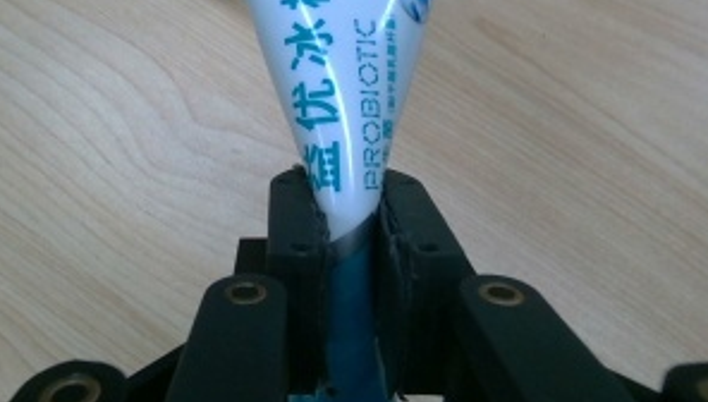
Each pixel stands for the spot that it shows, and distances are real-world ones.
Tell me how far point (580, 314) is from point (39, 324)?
20.0 centimetres

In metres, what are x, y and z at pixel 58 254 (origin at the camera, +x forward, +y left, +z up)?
(0.189, 0.114, -0.021)

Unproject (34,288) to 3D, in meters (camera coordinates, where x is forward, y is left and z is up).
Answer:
(0.185, 0.120, -0.033)

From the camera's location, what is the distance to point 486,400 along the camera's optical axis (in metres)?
0.066

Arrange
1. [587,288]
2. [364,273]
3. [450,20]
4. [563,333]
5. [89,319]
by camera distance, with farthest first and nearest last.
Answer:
[450,20] → [587,288] → [89,319] → [364,273] → [563,333]

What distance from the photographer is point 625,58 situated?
0.763 feet

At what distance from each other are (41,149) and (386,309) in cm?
17.7

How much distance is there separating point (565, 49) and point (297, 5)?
18.7 cm

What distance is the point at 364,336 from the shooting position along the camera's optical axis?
9.4cm

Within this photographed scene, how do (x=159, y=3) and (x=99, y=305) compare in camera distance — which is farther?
(x=159, y=3)

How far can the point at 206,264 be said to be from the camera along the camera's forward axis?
194mm

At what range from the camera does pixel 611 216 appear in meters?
0.215

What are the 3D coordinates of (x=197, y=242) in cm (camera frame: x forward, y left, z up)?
(19.6, 6.1, -1.6)

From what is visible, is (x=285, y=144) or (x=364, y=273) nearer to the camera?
(x=364, y=273)

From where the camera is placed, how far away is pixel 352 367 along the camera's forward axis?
0.094 m

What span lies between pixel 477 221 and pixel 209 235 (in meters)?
0.104

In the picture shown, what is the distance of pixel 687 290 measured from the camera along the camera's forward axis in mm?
210

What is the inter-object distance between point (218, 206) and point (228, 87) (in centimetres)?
5.2

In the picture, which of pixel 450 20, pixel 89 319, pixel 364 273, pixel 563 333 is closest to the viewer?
pixel 563 333

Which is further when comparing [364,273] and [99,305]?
[99,305]

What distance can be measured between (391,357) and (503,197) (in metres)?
0.140

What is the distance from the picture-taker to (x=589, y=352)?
0.206 feet

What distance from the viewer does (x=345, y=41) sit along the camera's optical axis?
78 mm
